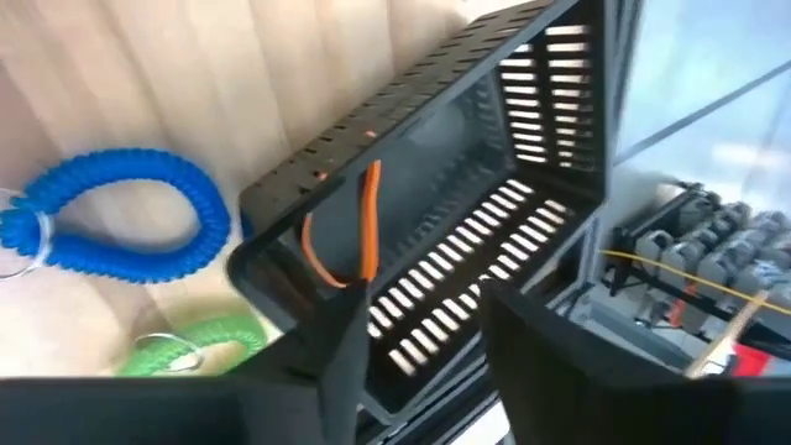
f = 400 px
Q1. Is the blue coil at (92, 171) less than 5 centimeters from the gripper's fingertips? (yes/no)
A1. no

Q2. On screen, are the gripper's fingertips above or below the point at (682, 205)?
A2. below

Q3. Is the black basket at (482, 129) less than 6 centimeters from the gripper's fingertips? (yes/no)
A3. no

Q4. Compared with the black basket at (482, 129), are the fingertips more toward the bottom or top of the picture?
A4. bottom

